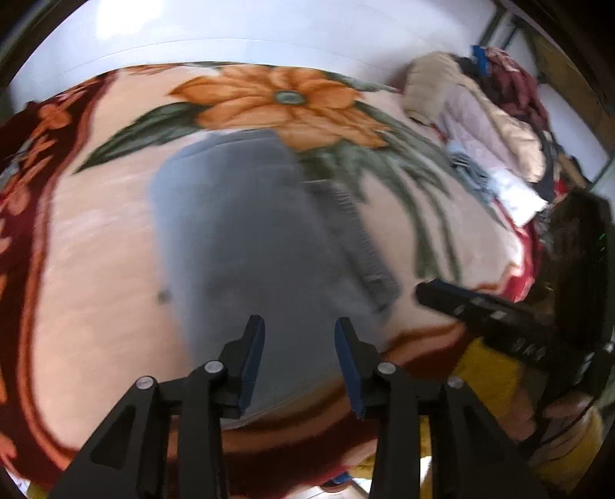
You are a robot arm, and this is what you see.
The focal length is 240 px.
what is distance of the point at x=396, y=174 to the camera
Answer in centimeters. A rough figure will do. The estimated depth of the point at x=396, y=174 from the camera is 34 centimeters.
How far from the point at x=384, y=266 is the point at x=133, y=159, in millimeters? Taking depth into account, the point at x=133, y=159 and the point at x=384, y=266 are 325 millimeters apart.
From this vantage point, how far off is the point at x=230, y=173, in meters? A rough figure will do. From the lens, the point at x=230, y=173 is about 0.17 meters away.
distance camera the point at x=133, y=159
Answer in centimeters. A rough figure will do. The range from the camera to the point at x=133, y=159 is 23 centimeters.
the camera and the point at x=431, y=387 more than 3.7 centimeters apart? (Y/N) Y
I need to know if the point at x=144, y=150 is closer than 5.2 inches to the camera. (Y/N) N
